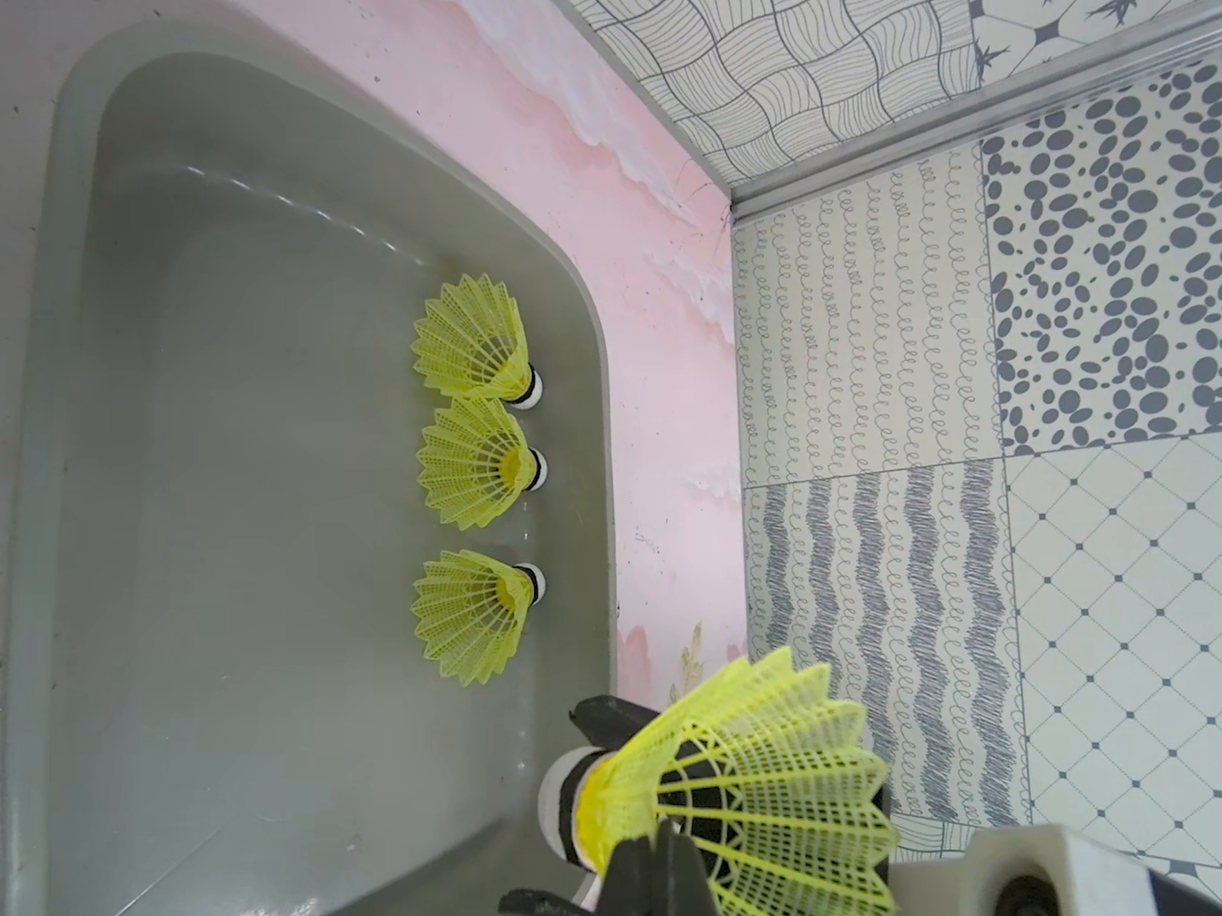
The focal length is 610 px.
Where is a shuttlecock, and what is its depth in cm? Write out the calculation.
Position in the image: (473, 359)
Opposite edges: (449, 283), (485, 397)
Size in the image = √((485 − 449)² + (397 − 283)²) = 120 px
Real size ≈ 6.4 cm
Distance = focal length × real size / size in the image = 610 × 6.4 / 120 = 32.5 cm
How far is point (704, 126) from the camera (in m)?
0.654
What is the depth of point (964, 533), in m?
0.640
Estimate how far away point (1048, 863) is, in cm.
12.1
